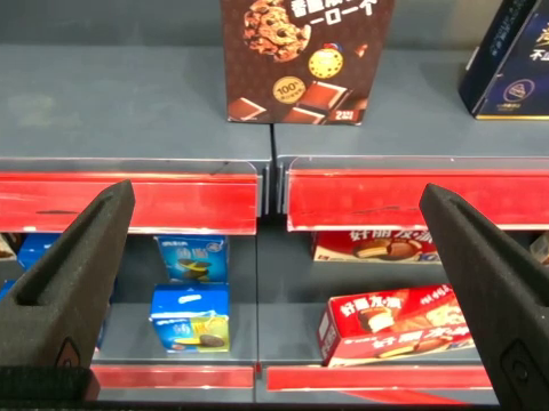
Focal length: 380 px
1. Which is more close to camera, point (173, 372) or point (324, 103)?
Point (324, 103)
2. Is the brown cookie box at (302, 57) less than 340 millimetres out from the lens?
Yep
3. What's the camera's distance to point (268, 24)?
189 millimetres
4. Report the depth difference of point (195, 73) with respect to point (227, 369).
-238 millimetres
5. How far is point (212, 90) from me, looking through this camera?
267 millimetres
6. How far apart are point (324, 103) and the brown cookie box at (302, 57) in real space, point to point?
33 millimetres
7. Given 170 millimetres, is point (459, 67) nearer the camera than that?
Nope
